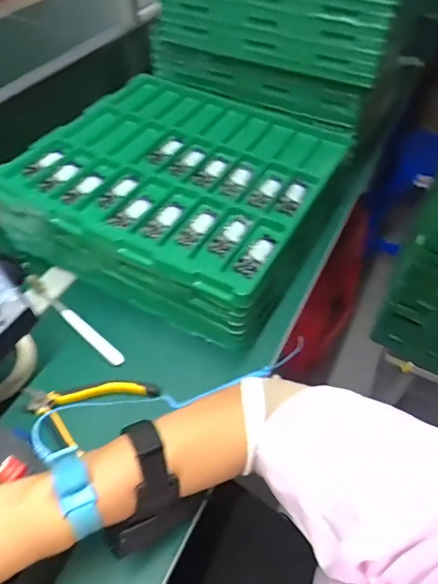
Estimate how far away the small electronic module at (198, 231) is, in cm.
54.2
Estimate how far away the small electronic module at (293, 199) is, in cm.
59.6
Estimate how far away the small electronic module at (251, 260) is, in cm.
51.8
